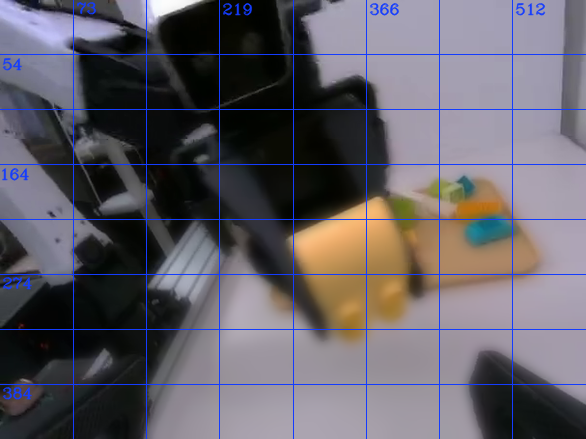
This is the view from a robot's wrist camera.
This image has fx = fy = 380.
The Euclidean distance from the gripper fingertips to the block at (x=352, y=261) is 4 centimeters.
